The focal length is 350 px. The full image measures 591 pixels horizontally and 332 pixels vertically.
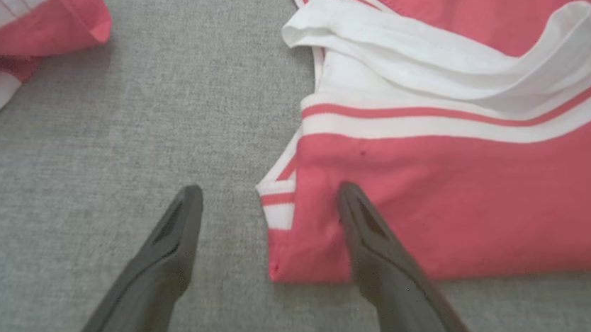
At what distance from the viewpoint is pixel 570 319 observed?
0.379 ft

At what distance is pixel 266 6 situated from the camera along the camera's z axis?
0.18 m

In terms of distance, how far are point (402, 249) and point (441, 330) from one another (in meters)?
0.02

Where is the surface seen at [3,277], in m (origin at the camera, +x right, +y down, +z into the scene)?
(-0.085, 0.033, 0.093)

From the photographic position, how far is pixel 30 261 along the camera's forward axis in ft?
0.32

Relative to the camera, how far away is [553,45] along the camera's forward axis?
0.14 metres

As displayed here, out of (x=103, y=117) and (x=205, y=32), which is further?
(x=205, y=32)

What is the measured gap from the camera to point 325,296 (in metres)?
0.11

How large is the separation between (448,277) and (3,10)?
0.17 meters

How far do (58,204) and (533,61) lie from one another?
0.597 ft

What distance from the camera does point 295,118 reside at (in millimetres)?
138

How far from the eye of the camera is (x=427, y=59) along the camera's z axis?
0.15 metres

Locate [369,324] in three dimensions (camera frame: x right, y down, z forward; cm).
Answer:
(2.2, 4.7, 10.5)

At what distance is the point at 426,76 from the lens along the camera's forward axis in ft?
0.48

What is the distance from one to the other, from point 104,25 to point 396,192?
0.438 feet

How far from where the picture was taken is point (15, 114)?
0.12 m

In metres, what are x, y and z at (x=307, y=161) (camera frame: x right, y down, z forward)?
(0.004, -0.001, 0.114)

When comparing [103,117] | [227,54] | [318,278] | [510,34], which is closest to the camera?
[318,278]

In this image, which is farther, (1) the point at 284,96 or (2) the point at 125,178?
(1) the point at 284,96

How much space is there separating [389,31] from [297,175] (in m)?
0.08

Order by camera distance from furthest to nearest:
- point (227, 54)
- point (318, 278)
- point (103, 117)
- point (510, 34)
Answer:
point (510, 34), point (227, 54), point (103, 117), point (318, 278)

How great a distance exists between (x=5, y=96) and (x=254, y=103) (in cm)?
9.5

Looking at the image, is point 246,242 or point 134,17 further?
point 134,17
